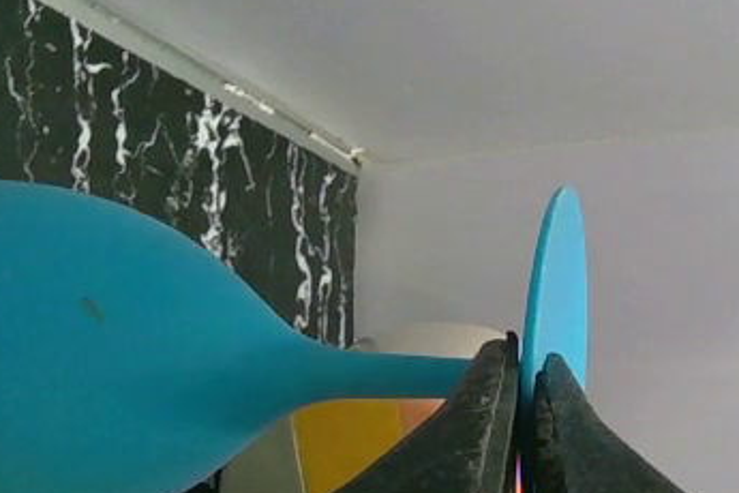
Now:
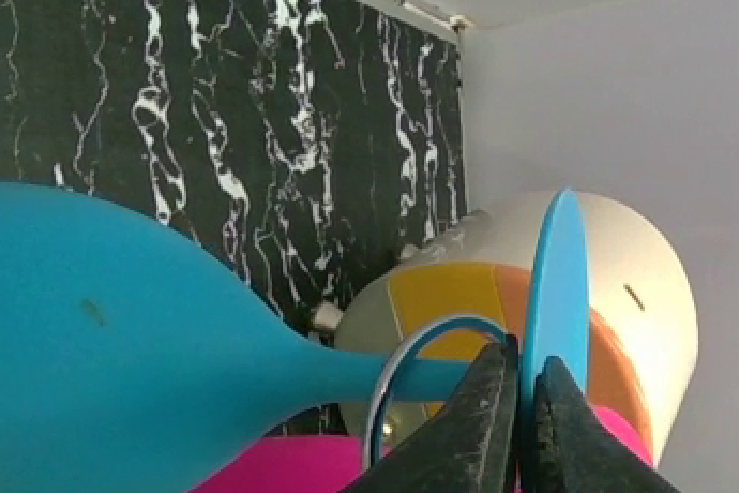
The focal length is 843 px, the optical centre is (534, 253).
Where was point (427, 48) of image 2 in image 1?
[330, 177]
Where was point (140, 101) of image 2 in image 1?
hidden
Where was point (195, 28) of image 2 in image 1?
[122, 144]
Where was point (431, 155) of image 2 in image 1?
[326, 279]
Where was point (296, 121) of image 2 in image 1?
[205, 238]
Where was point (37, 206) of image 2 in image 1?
moved
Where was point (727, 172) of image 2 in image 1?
[603, 314]
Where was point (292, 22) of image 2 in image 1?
[211, 145]
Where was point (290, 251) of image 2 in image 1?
hidden
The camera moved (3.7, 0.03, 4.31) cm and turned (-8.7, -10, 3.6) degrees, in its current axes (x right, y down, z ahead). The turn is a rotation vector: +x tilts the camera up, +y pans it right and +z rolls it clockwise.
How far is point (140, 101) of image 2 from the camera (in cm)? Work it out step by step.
In image 1: hidden, so can't triangulate
Depth ~ 51.2 cm
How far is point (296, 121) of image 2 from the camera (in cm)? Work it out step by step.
In image 1: (205, 238)
Lens distortion: small
With the camera's turn undone = (205, 238) rotated by (8.7, 10, -3.6) degrees = (358, 128)
Parallax in x = 358 - 296 = 62 px
Pixels from centre = 358 - 534 = -176 px
Depth = (focal length * move right - pixels from centre * move ahead) / parallax = (843 * 3.7 - (-176) * 4.31) / 62 = (3119.1 - (-758.56)) / 62 = 3877.66 / 62 = 62.5 cm
